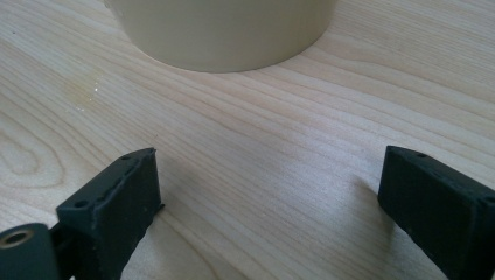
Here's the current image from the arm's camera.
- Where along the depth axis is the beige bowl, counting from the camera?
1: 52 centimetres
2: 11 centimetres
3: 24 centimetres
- 2
